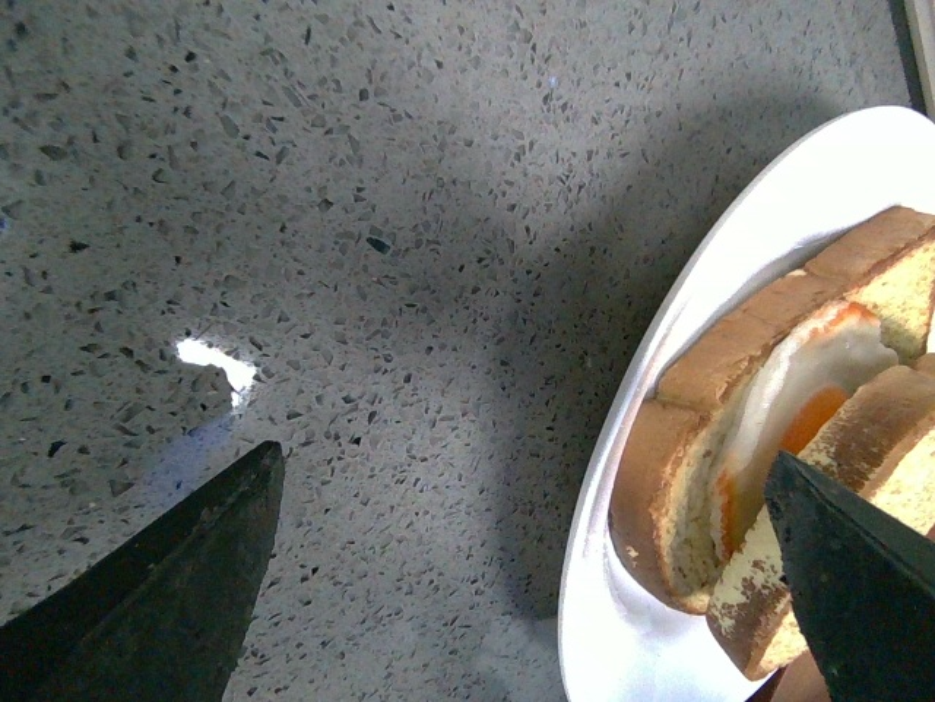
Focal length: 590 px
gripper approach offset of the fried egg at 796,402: 0.067 meters
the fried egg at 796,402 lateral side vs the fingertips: Right
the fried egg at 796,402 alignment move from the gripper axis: Right by 0.090 meters and down by 0.029 meters
